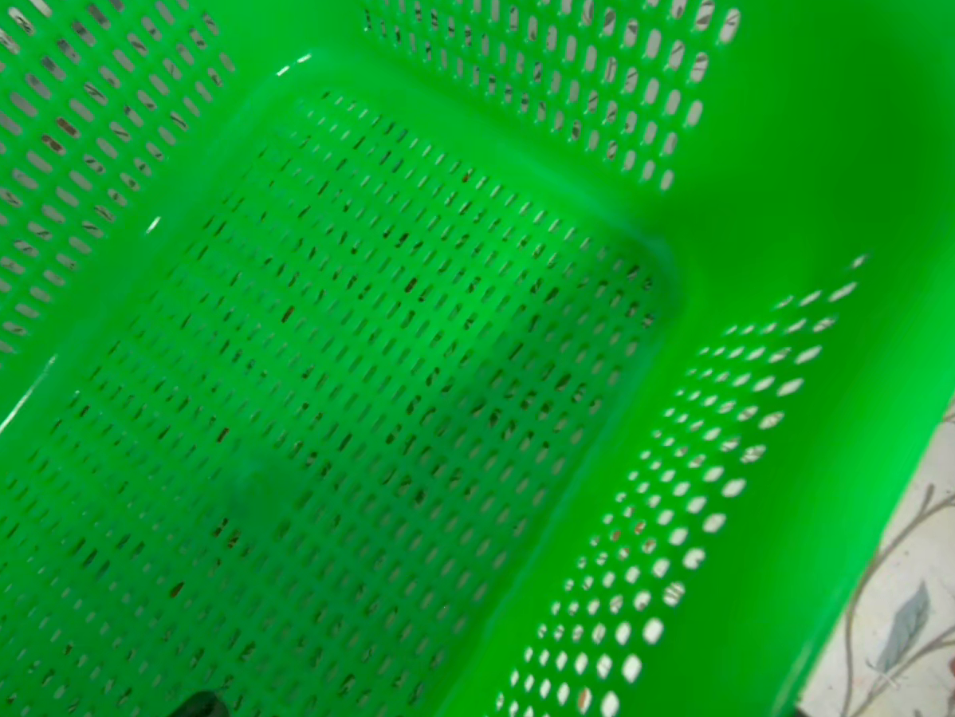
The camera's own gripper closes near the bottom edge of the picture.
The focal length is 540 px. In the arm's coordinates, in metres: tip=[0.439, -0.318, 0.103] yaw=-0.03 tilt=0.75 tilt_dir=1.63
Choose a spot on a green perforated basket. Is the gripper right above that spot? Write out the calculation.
Green perforated basket: pixel (877, 183)
Going straight down, the gripper lands at: (500, 655)
Error right in the picture ≈ 0.084 m
Error up in the picture ≈ 0.097 m
Picture right, in the arm's axes = (cos(yaw), sin(yaw)) = (cos(-0.03), sin(-0.03)) = (1.000, -0.030)
Picture up, in the arm's axes = (-sin(yaw), cos(yaw)) = (0.030, 1.000)
Move = error right * picture right + error up * picture up = 0.084 * (1.000, -0.030) + 0.097 * (0.030, 1.000) = (0.087, 0.094) m
New position = tip + move = (0.439, -0.318) + (0.087, 0.094) = (0.526, -0.224) m
Length of the move = sqrt(0.087^2 + 0.094^2) = 0.128 m
Lined up (within 0.02 m)? 0.128 >= 0.02, so no
